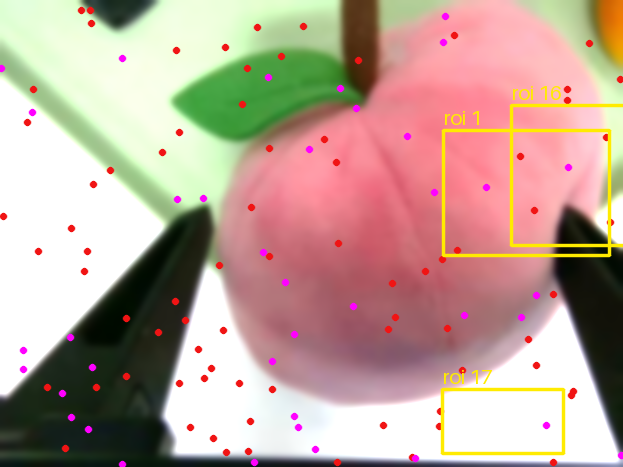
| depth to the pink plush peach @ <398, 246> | 3.6 inches |
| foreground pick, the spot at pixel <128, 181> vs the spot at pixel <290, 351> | the spot at pixel <290, 351> |
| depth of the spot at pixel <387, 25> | 6.1 inches |
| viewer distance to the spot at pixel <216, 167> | 7.0 inches |
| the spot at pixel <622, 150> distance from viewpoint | 6.0 inches |
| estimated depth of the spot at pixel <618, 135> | 6.0 inches |
